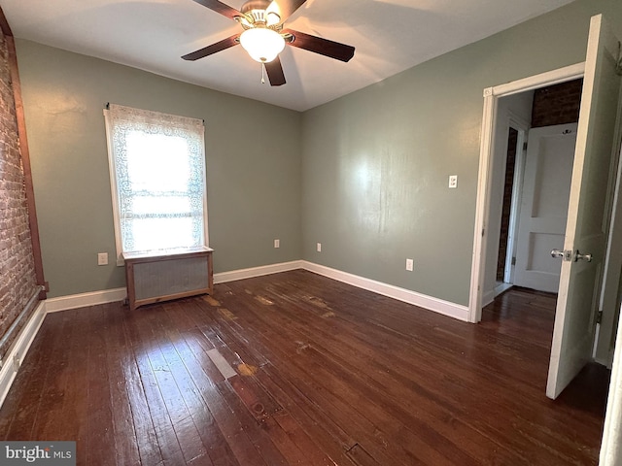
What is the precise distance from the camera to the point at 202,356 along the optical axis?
2.02m

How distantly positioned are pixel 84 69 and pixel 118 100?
0.34 metres

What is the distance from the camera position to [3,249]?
74.6 inches

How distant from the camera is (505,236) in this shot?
3783 millimetres

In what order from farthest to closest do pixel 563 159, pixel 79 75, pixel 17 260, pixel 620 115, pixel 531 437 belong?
1. pixel 563 159
2. pixel 79 75
3. pixel 17 260
4. pixel 620 115
5. pixel 531 437

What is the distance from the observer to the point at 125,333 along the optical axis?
2.34 meters

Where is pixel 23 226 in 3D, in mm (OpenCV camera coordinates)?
(-2459, -54, 2385)

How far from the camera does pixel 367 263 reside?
11.5 feet

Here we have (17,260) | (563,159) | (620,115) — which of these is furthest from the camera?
(563,159)

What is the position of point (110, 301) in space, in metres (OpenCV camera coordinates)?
(-2.15, 0.74, 2.99)

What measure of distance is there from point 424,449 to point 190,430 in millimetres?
1115

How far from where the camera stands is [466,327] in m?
2.47

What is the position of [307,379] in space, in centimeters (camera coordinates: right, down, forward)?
(-2, 93, 177)

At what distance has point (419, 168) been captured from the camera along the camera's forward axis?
2.87m

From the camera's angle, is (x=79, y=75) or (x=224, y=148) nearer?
(x=79, y=75)

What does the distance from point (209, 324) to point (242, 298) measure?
2.19 ft

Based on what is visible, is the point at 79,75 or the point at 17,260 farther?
the point at 79,75

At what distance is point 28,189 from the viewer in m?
2.51

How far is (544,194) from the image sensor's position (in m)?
3.43

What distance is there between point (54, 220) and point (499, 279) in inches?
207

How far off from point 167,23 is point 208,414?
2717mm

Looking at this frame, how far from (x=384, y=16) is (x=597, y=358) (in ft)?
9.38

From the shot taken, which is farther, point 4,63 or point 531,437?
point 4,63
